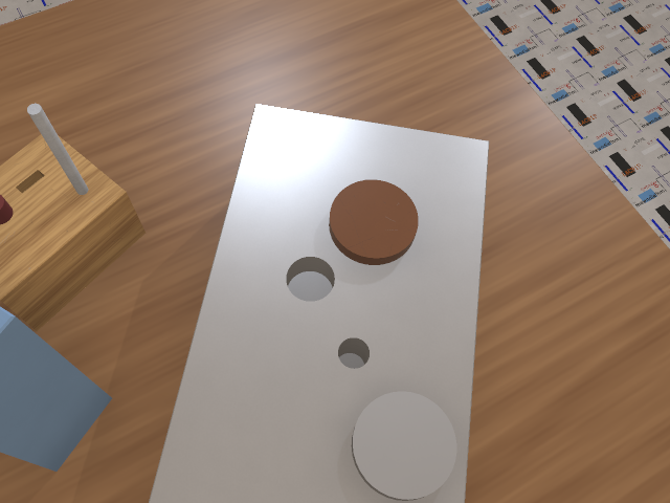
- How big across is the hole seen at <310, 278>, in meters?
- Around 0.023 m
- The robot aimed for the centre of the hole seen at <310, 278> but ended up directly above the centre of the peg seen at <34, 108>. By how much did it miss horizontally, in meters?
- Around 0.132 m
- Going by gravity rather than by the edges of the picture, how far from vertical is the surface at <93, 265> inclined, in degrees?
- Around 0°
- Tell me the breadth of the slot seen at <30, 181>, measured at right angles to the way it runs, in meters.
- Around 0.006 m
